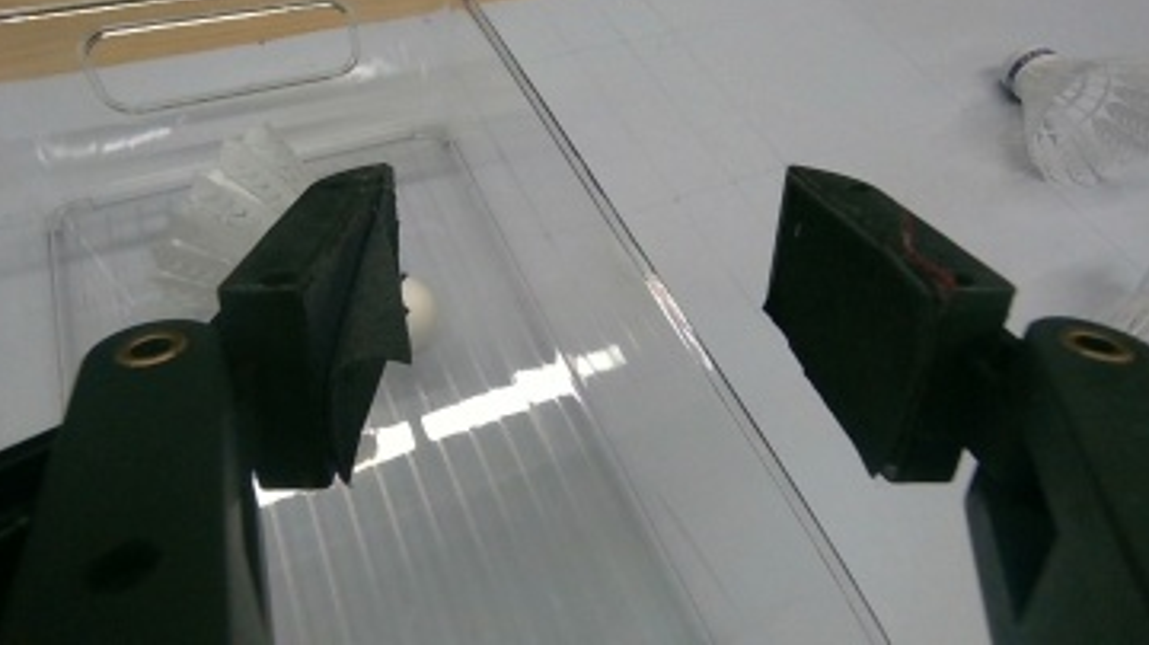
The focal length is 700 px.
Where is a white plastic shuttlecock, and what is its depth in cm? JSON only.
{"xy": [1102, 110], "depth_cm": 32.8}
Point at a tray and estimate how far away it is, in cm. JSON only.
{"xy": [569, 509], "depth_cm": 21.2}
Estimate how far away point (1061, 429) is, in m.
0.063
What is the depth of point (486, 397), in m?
0.230
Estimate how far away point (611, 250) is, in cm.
18.7
